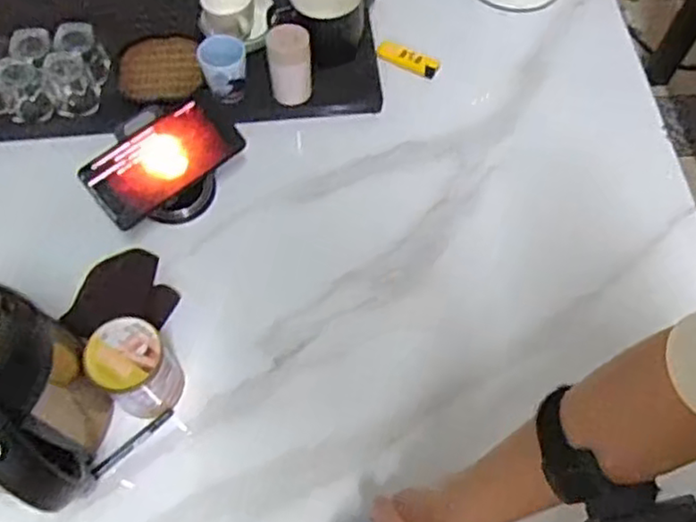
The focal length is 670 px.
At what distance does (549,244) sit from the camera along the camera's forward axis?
771mm

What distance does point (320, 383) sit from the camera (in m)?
0.687

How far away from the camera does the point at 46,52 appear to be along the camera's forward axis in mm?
785

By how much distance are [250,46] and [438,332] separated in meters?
0.418

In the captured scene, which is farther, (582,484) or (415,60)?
(415,60)

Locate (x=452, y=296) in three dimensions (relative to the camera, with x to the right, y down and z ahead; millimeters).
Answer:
(113, 38, 725)

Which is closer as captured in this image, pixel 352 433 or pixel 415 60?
pixel 352 433

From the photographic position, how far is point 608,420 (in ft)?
1.259

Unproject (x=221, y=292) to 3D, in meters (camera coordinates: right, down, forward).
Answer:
(-0.147, 0.037, 0.776)

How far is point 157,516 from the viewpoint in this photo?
1.996 feet

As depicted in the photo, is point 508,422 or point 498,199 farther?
point 498,199

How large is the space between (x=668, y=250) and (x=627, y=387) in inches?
17.39

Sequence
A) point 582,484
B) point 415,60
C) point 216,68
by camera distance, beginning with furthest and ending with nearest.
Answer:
1. point 415,60
2. point 216,68
3. point 582,484

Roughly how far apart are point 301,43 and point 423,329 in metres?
0.359

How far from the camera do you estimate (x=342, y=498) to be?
646mm

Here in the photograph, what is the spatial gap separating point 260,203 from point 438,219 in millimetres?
205

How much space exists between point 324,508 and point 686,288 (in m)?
0.456

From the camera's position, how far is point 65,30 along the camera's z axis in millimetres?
790

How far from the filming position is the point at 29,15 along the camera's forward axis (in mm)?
960

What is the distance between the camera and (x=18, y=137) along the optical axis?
32.05 inches

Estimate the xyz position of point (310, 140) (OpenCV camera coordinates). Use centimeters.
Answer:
(-4.5, -14.5, 80.9)

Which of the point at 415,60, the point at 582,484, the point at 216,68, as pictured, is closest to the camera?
the point at 582,484

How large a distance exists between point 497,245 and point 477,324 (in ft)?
0.310
